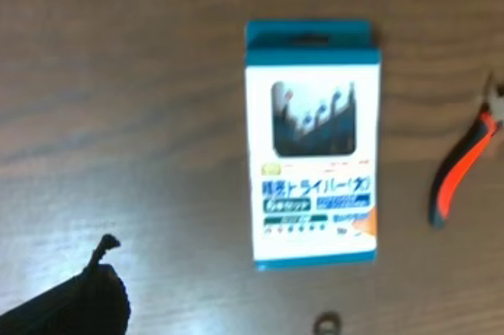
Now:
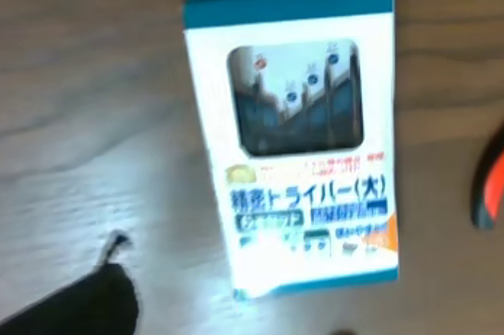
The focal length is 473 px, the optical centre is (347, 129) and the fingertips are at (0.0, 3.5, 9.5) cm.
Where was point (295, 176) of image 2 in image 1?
[307, 172]
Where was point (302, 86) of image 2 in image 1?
[315, 112]
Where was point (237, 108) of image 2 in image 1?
[273, 122]
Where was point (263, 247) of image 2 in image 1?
[280, 226]
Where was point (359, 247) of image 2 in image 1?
[348, 231]
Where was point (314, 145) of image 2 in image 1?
[321, 152]
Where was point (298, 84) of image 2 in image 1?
[312, 111]
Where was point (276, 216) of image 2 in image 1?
[292, 202]
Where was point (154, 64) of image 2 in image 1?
[213, 93]
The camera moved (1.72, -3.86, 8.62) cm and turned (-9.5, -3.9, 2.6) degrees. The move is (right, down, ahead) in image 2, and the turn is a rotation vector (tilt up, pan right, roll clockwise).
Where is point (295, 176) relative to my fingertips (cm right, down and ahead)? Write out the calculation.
Same point in image 1: (307, 172)
Lens distortion: small
Corrected for the turn = (307, 172) rotated by (9.5, 3.9, -2.6) degrees = (340, 94)
Shift in y = 94 - 176 = -82 px
Pixels from centre = 94 - 129 = -35 px
Depth = (focal length × move down - pixels from centre × move ahead) / shift = (473 × (-3.86) - (-35) × 8.62) / (-82) = (-1825.78 - (-301.7)) / (-82) = -1524.08 / (-82) = 18.6 cm
Right of the camera = (x - centre x) × depth / focal length = (295 - 347) × 18.6 / 473 = -2.0 cm
Down from the camera = (y - centre y) × depth / focal length = (176 - 129) × 18.6 / 473 = 1.8 cm
Offset = (right, down, depth) - fingertips = (-2.0, 1.8, 18.6) - (0.0, 3.5, 9.5) = (-2.0, -1.7, 9.1) cm
Would closing now pinch that exact spot? no
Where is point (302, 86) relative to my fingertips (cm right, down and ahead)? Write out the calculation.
Same point in image 1: (315, 112)
Lens distortion: small
Corrected for the turn = (315, 112) rotated by (9.5, 3.9, -2.6) degrees = (344, 33)
Shift in y = 33 - 86 = -53 px
Pixels from centre = 33 - 129 = -96 px
Depth = (focal length × move down - pixels from centre × move ahead) / shift = (473 × (-3.86) - (-96) × 8.62) / (-53) = (-1825.78 - (-827.52)) / (-53) = -998.26 / (-53) = 18.8 cm
Right of the camera = (x - centre x) × depth / focal length = (302 - 347) × 18.8 / 473 = -1.8 cm
Down from the camera = (y - centre y) × depth / focal length = (86 - 129) × 18.8 / 473 = -1.7 cm
Offset = (right, down, depth) - fingertips = (-1.8, -1.7, 18.8) - (0.0, 3.5, 9.5) = (-1.8, -5.2, 9.3) cm
Would closing now pinch that exact spot? no
